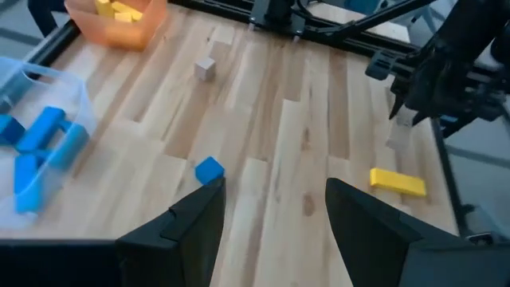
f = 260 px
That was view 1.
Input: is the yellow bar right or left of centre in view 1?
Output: left
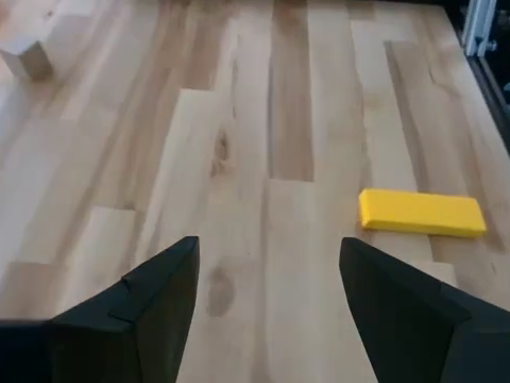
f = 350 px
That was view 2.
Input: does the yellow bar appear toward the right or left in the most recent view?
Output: right
